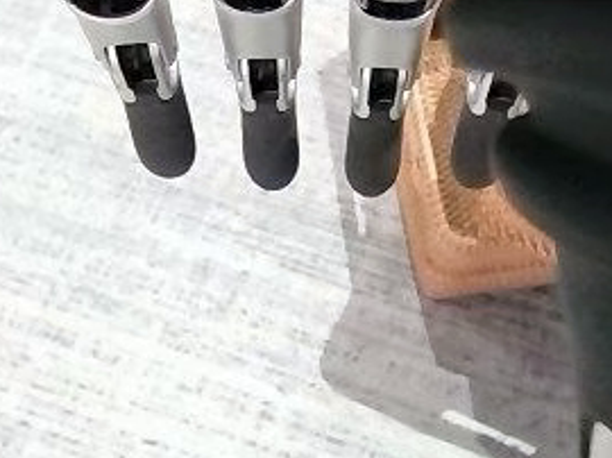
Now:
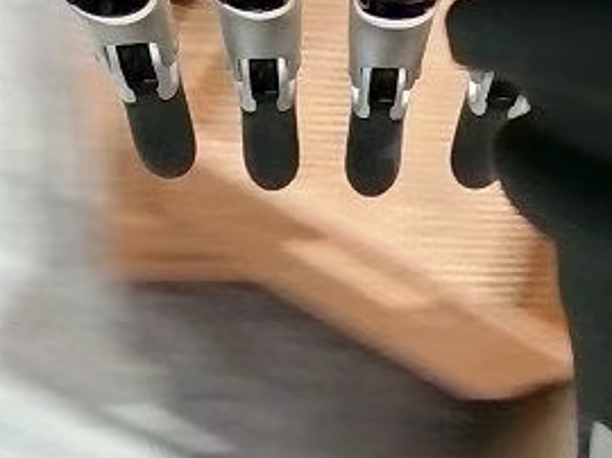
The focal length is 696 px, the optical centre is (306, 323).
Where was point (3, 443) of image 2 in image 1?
[348, 454]
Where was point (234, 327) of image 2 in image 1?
[535, 329]
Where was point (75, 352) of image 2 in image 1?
[395, 368]
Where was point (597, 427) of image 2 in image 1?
on the gripper
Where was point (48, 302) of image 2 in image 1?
[366, 327]
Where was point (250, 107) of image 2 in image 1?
on the gripper
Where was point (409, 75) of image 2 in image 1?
on the gripper
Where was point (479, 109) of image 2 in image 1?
on the gripper
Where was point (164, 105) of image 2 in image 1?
on the gripper
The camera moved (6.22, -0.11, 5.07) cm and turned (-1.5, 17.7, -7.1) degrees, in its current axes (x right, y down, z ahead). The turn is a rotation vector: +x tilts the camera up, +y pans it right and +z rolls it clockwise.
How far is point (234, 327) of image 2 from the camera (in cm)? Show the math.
Same point in image 1: (535, 329)
Lens distortion: small
With the camera's turn undone = (535, 329) rotated by (1.5, -17.7, 7.1) degrees = (311, 325)
Parallax in x = 311 − 234 = 77 px
Pixels from centre = 311 − 306 = 5 px
Depth = (focal length × move right − pixels from centre × move ahead) / parallax = (696 × 6.22 − 5 × 5.07) / 77 = (4329.12 − 25.35) / 77 = 4303.77 / 77 = 55.9 cm
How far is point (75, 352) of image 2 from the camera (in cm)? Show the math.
Same point in image 1: (395, 368)
Lens distortion: small
With the camera's turn undone = (395, 368) rotated by (1.5, -17.7, 7.1) degrees = (173, 347)
Parallax in x = 173 − 75 = 98 px
Pixels from centre = 173 − 306 = -133 px
Depth = (focal length × move right − pixels from centre × move ahead) / parallax = (696 × 6.22 − (-133) × 5.07) / 98 = (4329.12 − (-674.31)) / 98 = 5003.43 / 98 = 51.1 cm
